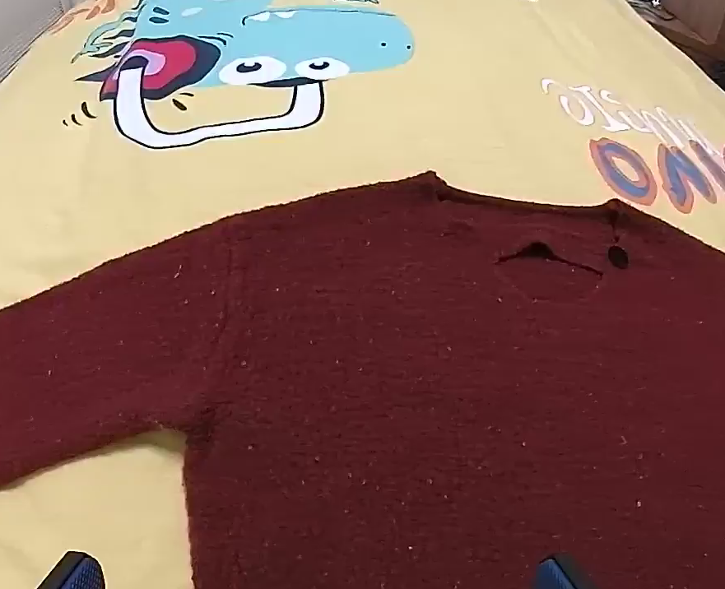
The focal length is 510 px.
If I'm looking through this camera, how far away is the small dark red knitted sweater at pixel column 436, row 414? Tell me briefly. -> Around 0.306 m.
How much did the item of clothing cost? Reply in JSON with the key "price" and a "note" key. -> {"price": null, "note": "The photo can't show what the clothing cost, so I can't tell."}
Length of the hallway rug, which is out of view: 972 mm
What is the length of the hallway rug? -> The hallway rug is 972 mm long.
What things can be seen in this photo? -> There is a dark red garment, a yellow sheet with cartoon prints and lettering, and two dark blue-and-black gripper tips at the bottom edge.
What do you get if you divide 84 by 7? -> It's 12.
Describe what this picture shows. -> A dark red knitted sweater is laid out on a yellow sheet printed with a blue cartoon creature and some lettering, with the tips of a gripper showing at the bottom.
